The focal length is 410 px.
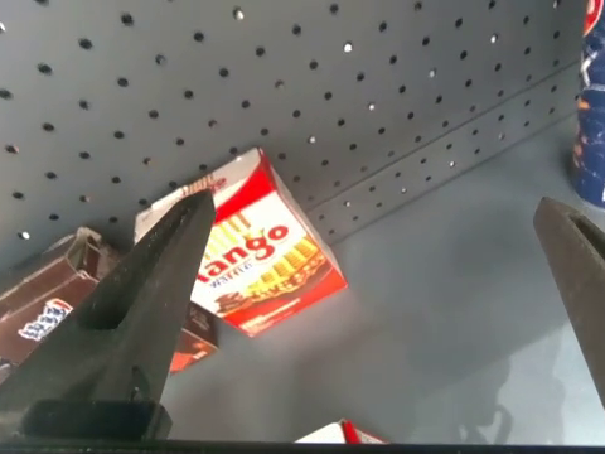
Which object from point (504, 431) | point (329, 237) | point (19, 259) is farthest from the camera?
point (329, 237)

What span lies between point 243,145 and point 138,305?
0.222m

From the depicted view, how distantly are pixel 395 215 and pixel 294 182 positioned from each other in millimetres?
105

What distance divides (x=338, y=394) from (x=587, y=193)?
0.242 m

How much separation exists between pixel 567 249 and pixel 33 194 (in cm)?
29.4

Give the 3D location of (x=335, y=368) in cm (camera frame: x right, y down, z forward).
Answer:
(2.6, 10.9, 31.8)

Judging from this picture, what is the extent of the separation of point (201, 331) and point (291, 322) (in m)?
0.077

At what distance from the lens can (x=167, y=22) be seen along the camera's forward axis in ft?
0.754

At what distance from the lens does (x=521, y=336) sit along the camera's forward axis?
274mm

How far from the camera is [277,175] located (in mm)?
299

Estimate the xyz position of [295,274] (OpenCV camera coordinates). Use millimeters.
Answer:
(-5, 36, 321)

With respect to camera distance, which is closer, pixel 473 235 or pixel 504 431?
pixel 504 431

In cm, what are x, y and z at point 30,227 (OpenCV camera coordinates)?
(-17.8, 0.0, 29.1)

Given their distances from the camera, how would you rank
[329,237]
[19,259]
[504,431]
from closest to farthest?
[504,431] → [19,259] → [329,237]

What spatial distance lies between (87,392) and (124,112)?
222 millimetres

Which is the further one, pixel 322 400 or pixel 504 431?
pixel 322 400

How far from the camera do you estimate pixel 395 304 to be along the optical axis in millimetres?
327

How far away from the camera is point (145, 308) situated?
0.284 ft

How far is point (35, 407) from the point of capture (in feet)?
0.216

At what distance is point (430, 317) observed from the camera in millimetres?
309

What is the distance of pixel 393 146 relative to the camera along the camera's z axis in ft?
1.075

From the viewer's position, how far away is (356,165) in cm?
33.2

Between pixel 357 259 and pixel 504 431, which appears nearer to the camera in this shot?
pixel 504 431
